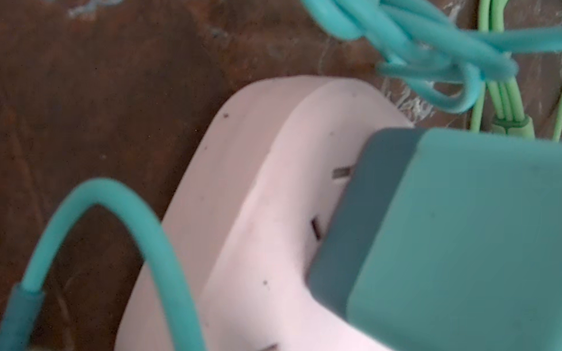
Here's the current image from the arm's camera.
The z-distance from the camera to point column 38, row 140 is 7.4 centimeters.
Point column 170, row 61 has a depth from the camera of 9.1 centimeters.
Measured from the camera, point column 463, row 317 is 6.7 centimeters away.
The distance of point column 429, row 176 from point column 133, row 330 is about 7.0 centimeters.
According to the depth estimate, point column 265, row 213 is 7.9 centimeters from the camera.
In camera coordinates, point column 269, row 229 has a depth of 8.0 centimeters.
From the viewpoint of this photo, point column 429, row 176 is 8.1 centimeters away.
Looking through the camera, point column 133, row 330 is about 8.3 centimeters away.
